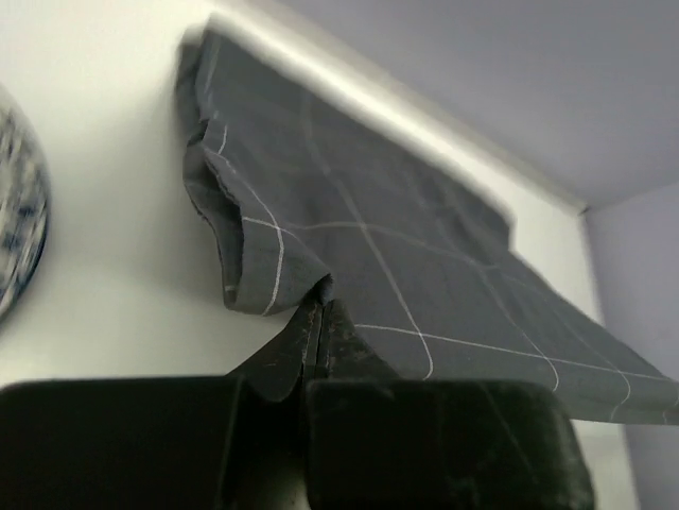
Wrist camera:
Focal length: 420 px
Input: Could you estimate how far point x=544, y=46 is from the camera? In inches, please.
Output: The camera is 18.5 in from point x=544, y=46.
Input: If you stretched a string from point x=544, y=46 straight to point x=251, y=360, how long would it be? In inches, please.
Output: That's roughly 20.8 in.
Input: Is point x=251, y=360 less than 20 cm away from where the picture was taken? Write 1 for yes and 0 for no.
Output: 1
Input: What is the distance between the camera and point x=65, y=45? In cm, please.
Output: Its depth is about 28.9 cm.
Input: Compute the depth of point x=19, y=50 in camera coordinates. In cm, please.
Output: Depth: 27.0 cm.
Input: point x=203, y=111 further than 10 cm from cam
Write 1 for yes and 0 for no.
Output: 1
